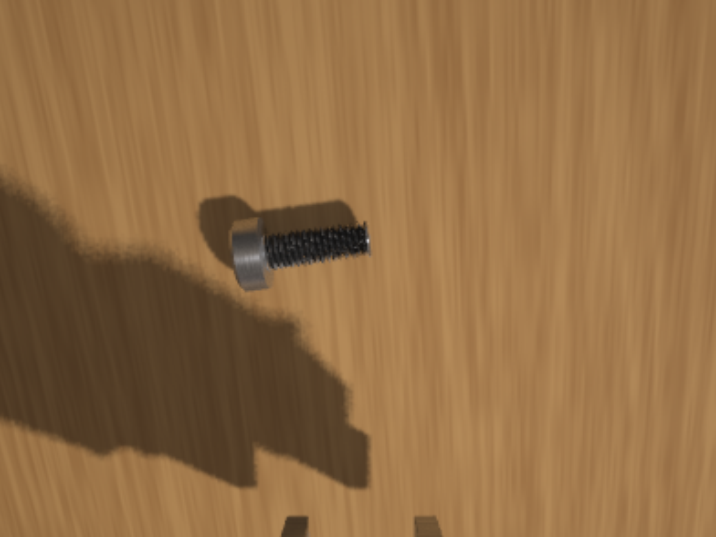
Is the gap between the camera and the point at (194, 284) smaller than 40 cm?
Yes
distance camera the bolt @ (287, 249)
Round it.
17 cm
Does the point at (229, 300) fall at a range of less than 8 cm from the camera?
No
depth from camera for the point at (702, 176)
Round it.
18 cm
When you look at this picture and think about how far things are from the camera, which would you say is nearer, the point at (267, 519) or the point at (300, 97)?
The point at (300, 97)
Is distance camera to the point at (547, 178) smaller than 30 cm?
Yes
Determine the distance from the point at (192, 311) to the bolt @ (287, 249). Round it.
4 cm
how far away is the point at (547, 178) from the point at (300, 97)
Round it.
7 cm
